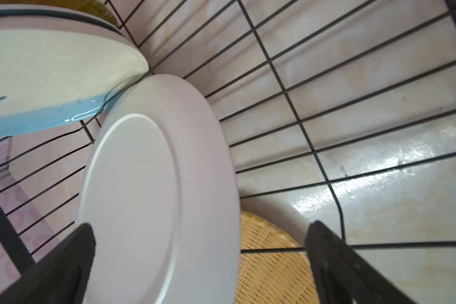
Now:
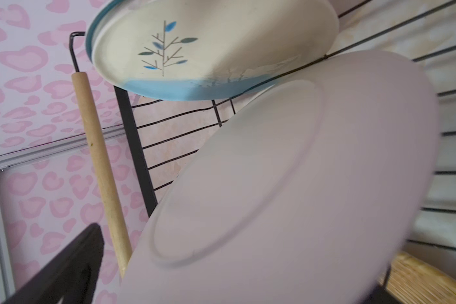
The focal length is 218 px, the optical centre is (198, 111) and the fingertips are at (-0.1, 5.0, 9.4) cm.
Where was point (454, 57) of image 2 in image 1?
[227, 60]
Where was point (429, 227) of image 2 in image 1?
[244, 184]
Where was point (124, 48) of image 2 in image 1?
out of view
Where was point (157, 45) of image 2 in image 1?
out of view
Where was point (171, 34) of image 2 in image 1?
out of view
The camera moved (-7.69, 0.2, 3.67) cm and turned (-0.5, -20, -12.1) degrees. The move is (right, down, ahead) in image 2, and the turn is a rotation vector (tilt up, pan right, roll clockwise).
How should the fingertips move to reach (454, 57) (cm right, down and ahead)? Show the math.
Match in image 1: (227, 60)
Lens distortion: small
With the camera's turn undone = (227, 60) rotated by (0.5, 20, 12.1) degrees = (324, 68)
Shift in x = 324 − 454 = -130 px
Pixels from centre = 324 − 198 = 126 px
Depth = (focal length × move right − pixels from centre × move ahead) ÷ shift = (218 × (-7.69) − 126 × 3.67) ÷ (-130) = (-1676.42 − 462.42) ÷ (-130) = -2138.84 ÷ (-130) = 16.5 cm
Right of the camera ≈ 19.4 cm
Down from the camera ≈ -3.9 cm
Offset = (right, down, depth) − fingertips = (19.4, -3.9, 16.5) − (-0.1, 5.0, 9.4) = (19.5, -8.9, 7.1) cm
Is that point where the fingertips would close? no
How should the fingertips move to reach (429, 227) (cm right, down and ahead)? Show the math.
Match in image 1: (244, 184)
Lens distortion: small
With the camera's turn undone = (244, 184) rotated by (0.5, 20, 12.1) degrees = (313, 209)
Shift in x = 313 − 429 = -116 px
Pixels from centre = 313 − 198 = 115 px
Depth = (focal length × move right − pixels from centre × move ahead) ÷ shift = (218 × (-7.69) − 115 × 3.67) ÷ (-116) = (-1676.42 − 422.05) ÷ (-116) = -2098.47 ÷ (-116) = 18.1 cm
Right of the camera ≈ 19.2 cm
Down from the camera ≈ 9.0 cm
Offset = (right, down, depth) − fingertips = (19.2, 9.0, 18.1) − (-0.1, 5.0, 9.4) = (19.3, 4.0, 8.7) cm
Is that point where the fingertips would close? no
